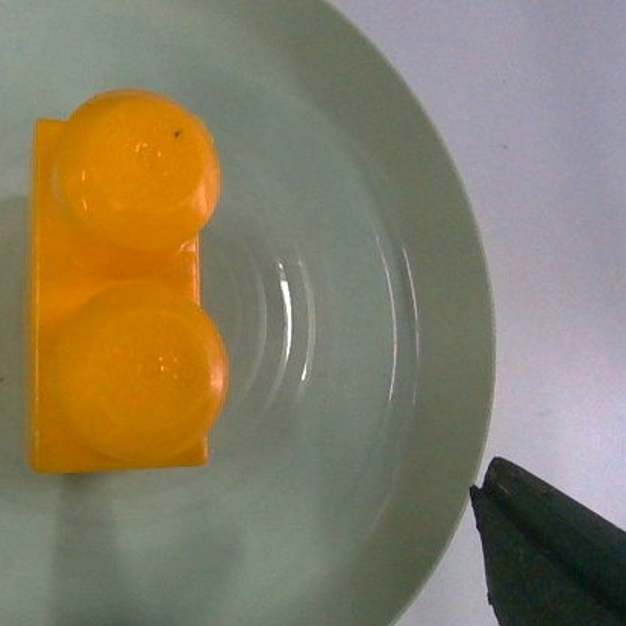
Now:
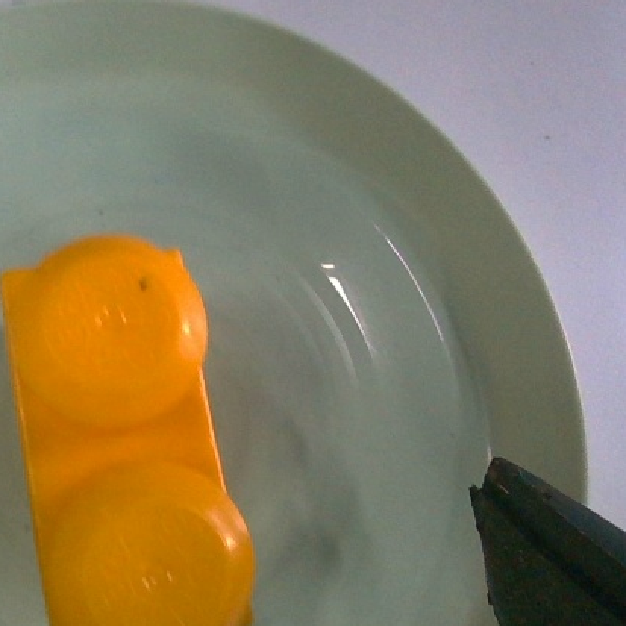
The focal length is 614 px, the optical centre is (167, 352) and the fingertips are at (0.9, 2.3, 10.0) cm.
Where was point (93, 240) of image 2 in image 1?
[136, 92]
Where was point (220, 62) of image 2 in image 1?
[240, 4]
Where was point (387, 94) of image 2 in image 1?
[382, 69]
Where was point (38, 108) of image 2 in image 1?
[71, 6]
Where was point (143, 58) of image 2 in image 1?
out of view
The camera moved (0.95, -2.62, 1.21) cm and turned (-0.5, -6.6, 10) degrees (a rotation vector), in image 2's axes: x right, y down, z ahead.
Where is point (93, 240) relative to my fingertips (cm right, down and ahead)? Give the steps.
Same point in image 1: (136, 92)
Lens distortion: small
With the camera's turn undone = (136, 92) rotated by (0.5, 6.6, -10) degrees = (161, 90)
Disparity in y = 90 − 240 = -150 px
Pixels from centre = 90 − 352 = -262 px
Depth = (focal length × move down − pixels from centre × move ahead) ÷ disparity = (614 × (-2.62) − (-262) × 1.21) ÷ (-150) = (-1608.68 − (-317.02)) ÷ (-150) = -1291.66 ÷ (-150) = 8.6 cm
Right of the camera = (x − centre x) × depth ÷ focal length = (93 − 167) × 8.6 ÷ 614 = -1.0 cm
Down from the camera = (y − centre y) × depth ÷ focal length = (240 − 352) × 8.6 ÷ 614 = -1.6 cm
Offset = (right, down, depth) − fingertips = (-1.0, -1.6, 8.6) − (0.9, 2.3, 10.0) = (-1.9, -3.9, -1.4) cm
Would closing now pinch that exact spot? no
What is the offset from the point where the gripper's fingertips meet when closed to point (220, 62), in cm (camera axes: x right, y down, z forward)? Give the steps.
Same point in image 1: (240, 4)
Lens distortion: small
With the camera's turn undone = (240, 4) rotated by (0.5, 6.6, -10) degrees = (249, -22)
Disparity in y = -22 − 62 = -84 px
Pixels from centre = -22 − 352 = -374 px
Depth = (focal length × move down − pixels from centre × move ahead) ÷ disparity = (614 × (-2.62) − (-374) × 1.21) ÷ (-84) = (-1608.68 − (-452.54)) ÷ (-84) = -1156.14 ÷ (-84) = 13.8 cm
Right of the camera = (x − centre x) × depth ÷ focal length = (220 − 167) × 13.8 ÷ 614 = 1.2 cm
Down from the camera = (y − centre y) × depth ÷ focal length = (62 − 352) × 13.8 ÷ 614 = -6.5 cm
Offset = (right, down, depth) − fingertips = (1.2, -6.5, 13.8) − (0.9, 2.3, 10.0) = (0.3, -8.8, 3.8) cm
Would closing now pinch that exact spot? no
